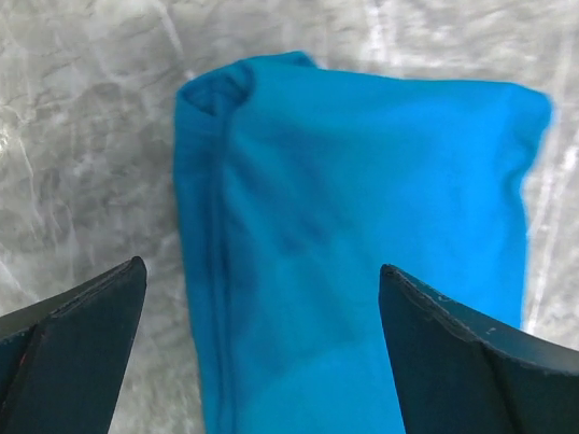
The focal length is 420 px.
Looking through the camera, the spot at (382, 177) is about 20 cm away.
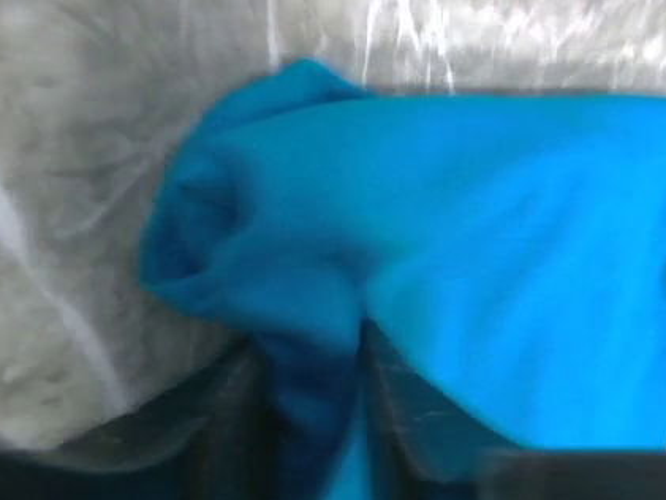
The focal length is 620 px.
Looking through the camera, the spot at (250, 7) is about 13 cm away.
